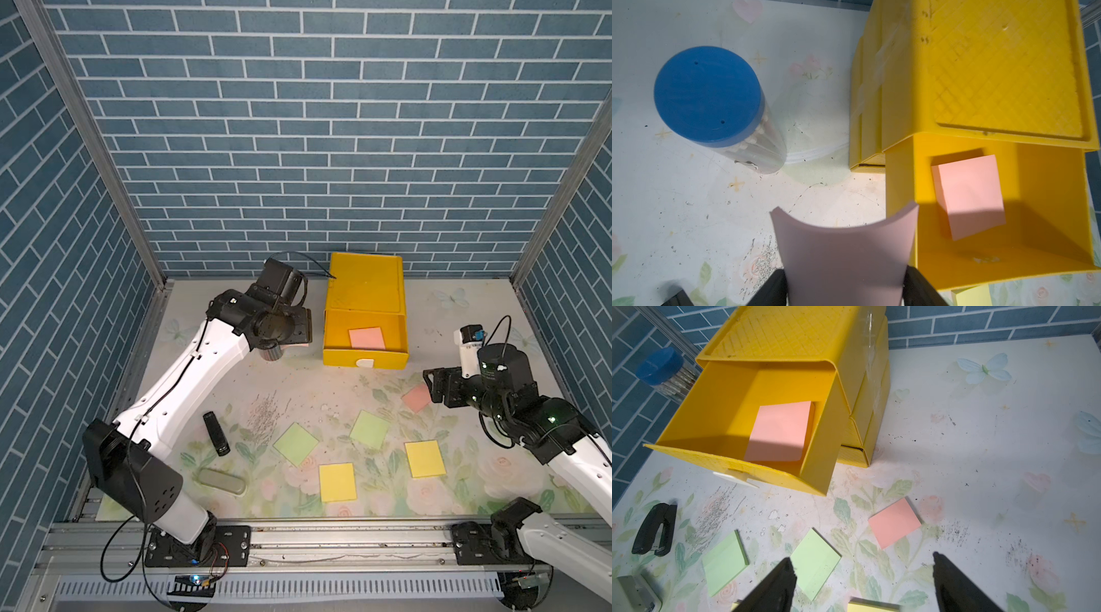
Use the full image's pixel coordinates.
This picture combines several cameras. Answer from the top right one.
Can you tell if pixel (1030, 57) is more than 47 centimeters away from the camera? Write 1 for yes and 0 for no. 0
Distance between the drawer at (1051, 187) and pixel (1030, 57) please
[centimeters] 13.1 centimeters
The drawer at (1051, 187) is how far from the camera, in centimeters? I'd say 21.4 centimeters.
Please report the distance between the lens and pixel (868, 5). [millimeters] It's roughly 445 millimeters from the lens.
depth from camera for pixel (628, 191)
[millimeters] About 255 millimeters from the camera.
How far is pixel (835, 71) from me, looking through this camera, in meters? It's about 0.384 meters away.
